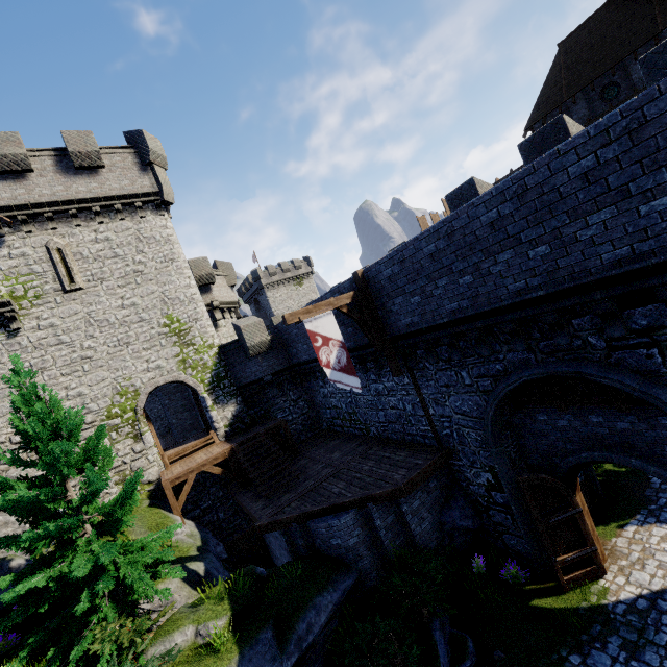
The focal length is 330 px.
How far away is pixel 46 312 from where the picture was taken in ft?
51.8

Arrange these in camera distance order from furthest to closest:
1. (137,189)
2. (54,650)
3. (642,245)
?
(137,189) > (54,650) > (642,245)

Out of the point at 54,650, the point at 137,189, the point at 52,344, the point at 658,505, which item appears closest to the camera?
the point at 54,650

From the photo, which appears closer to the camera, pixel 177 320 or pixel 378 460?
pixel 378 460

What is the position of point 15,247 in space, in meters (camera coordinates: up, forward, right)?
(4.04, 15.66, -14.95)

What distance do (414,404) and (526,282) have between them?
6588 millimetres

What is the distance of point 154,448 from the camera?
16.7 metres

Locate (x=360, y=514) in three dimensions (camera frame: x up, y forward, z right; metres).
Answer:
(-5.93, 10.94, 0.87)

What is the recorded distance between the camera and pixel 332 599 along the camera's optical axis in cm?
941

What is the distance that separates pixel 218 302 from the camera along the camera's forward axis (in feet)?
78.0

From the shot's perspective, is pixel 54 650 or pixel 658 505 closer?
pixel 54 650

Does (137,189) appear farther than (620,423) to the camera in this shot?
Yes

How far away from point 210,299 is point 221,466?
38.4 feet

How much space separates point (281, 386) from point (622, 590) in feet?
51.4

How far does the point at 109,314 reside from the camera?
55.7ft

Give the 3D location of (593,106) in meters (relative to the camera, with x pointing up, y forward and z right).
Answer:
(18.03, 26.53, 20.69)

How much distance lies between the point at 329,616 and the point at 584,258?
10.8 metres

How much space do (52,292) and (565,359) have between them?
20.8 meters

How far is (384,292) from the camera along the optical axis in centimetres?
1126

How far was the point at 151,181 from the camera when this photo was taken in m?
18.8

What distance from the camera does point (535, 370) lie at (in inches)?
323

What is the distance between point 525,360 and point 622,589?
6.90m

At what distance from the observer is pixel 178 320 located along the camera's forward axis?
60.6 feet
